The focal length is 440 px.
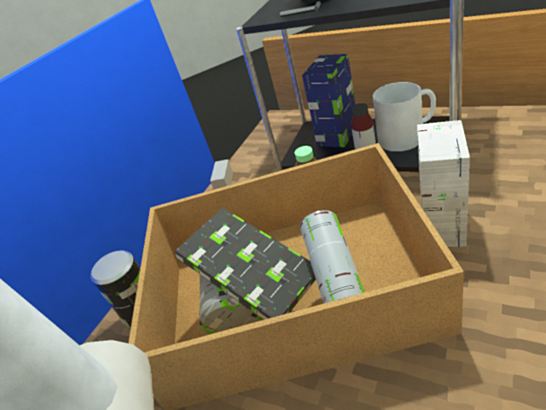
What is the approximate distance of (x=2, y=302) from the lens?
295 millimetres

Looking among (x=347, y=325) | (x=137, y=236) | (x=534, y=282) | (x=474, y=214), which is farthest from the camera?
(x=137, y=236)

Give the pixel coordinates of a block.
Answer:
(222, 174)

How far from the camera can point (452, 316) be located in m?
0.534

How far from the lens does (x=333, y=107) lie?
885 mm

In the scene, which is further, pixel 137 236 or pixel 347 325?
pixel 137 236

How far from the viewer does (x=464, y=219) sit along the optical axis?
632 millimetres

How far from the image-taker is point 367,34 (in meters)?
1.030

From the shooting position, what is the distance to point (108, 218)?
1.070 m

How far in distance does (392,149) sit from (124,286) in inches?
22.41

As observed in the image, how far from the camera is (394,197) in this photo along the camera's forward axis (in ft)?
2.247

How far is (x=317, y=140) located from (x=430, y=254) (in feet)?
1.482

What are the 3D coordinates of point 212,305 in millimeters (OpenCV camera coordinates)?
(-81, 134, 583)

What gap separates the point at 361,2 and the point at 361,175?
284mm

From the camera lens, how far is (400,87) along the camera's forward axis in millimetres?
882

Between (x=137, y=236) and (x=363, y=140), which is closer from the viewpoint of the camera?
(x=363, y=140)

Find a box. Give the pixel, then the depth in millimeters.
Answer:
(247, 265), 594 millimeters

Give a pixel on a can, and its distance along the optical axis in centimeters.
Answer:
(118,283), 62.9 centimeters

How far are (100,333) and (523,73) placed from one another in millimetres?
995

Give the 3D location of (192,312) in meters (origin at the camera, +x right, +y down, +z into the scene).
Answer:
(-0.128, 0.171, 0.697)
